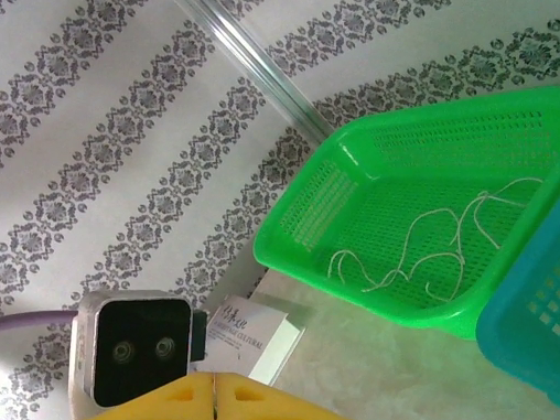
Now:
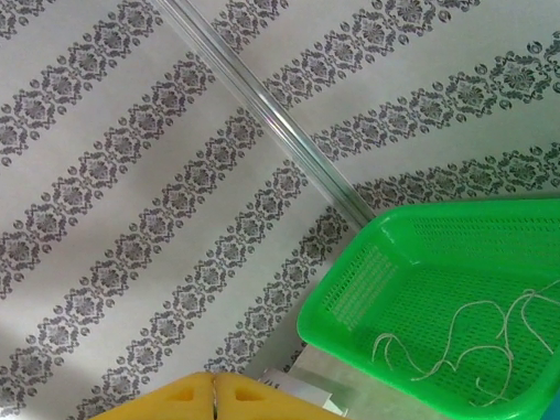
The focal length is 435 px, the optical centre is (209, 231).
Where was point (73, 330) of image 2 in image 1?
[21, 267]
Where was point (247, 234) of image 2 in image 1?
[202, 159]
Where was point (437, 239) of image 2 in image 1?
[395, 150]
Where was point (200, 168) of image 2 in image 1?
[146, 89]
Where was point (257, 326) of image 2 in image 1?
[217, 255]
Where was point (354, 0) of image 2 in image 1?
out of view
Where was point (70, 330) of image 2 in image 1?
[17, 267]
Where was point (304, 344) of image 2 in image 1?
[266, 269]
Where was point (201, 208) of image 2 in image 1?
[150, 134]
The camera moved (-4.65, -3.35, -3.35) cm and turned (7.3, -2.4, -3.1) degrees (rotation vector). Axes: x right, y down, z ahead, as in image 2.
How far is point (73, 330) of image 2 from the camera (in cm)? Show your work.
In image 1: (21, 267)
Lens distortion: small
Corrected for the turn = (21, 267) rotated by (-7.3, 2.4, 3.1) degrees = (36, 313)
Disparity in x = 36 - 73 = -37 px
Pixels from centre = 36 - 209 = -173 px
Depth = (focal length * move right - pixels from centre * move ahead) / disparity = (435 * (-4.65) - (-173) * (-3.35)) / (-37) = (-2022.75 - 579.55) / (-37) = -2602.3 / (-37) = 70.3 cm
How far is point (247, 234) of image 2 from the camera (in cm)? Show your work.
In image 1: (202, 159)
Lens distortion: small
Corrected for the turn = (202, 159) rotated by (-7.3, 2.4, 3.1) degrees = (223, 215)
Disparity in x = 223 - 247 = -24 px
Pixels from centre = 223 - 209 = 14 px
Depth = (focal length * move right - pixels from centre * move ahead) / disparity = (435 * (-4.65) - 14 * (-3.35)) / (-24) = (-2022.75 - (-46.9)) / (-24) = -1975.85 / (-24) = 82.3 cm
